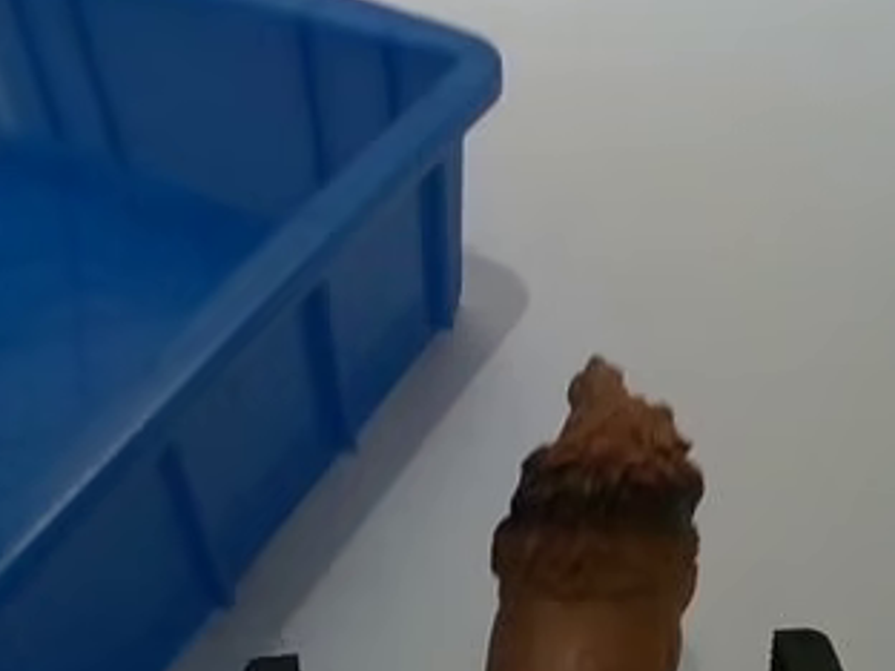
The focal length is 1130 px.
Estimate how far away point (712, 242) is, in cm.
32.5
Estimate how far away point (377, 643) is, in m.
0.234
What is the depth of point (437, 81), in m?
0.260
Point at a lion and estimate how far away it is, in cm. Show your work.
Location: (583, 617)
Edge pixels: (495, 628), (680, 653)
Size in the image = sqrt((680 - 495)^2 + (653 - 628)^2) = 187 px
True size: about 3.1 cm
Distance = focal length * true size / size in the image = 1130 * 3.1 / 187 = 18.7 cm
